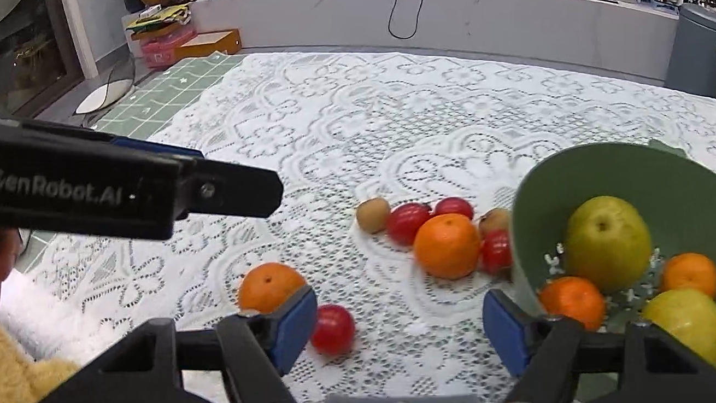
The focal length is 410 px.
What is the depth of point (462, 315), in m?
0.26
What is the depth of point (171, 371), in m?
0.06
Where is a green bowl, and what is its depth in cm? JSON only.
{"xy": [691, 209], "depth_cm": 25.0}
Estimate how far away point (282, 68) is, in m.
0.61
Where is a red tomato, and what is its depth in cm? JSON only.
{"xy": [332, 336], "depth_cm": 23.0}
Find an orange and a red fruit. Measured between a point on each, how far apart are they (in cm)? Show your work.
Orange: at (448, 239), depth ≈ 26.7 cm
Red fruit: at (405, 219), depth ≈ 29.8 cm
Difference in the image plane ≈ 3.0 cm
Depth difference = 29.8 - 26.7 = 3.1 cm
Straight-line distance = √(difference in the image plane² + depth difference²) = √(3.0² + 3.1²) = 4.3 cm
